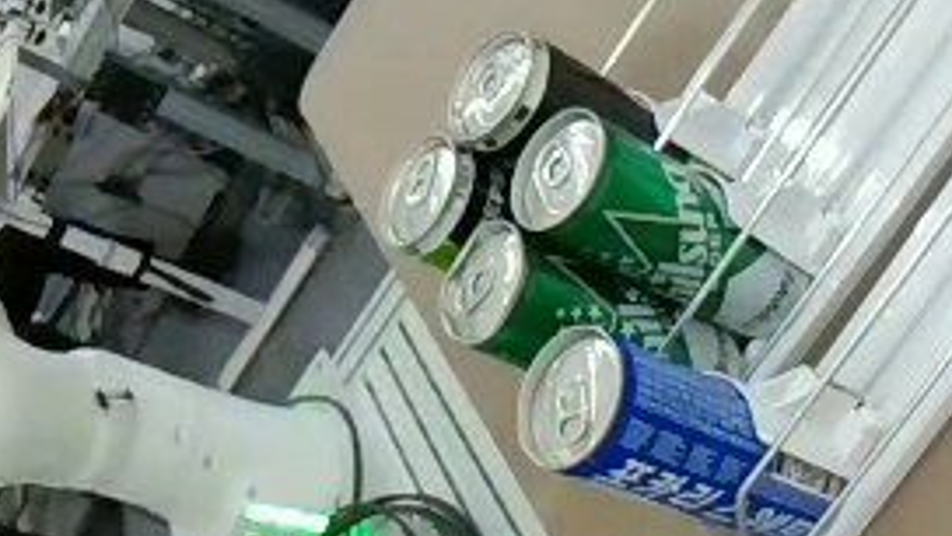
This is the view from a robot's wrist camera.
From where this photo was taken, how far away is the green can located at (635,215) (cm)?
48.4

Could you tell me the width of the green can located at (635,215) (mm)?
53

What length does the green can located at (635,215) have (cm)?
13.5

